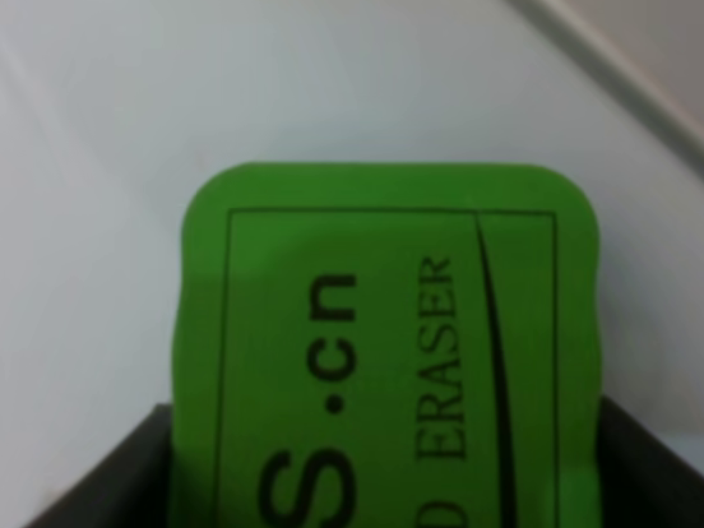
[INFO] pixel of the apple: No apple in view.
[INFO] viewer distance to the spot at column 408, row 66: 0.123 metres.
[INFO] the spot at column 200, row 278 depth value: 0.092 metres.
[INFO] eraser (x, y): column 387, row 364
